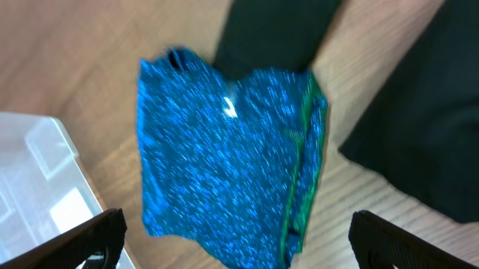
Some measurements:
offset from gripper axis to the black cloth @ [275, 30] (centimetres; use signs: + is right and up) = [4, 6]
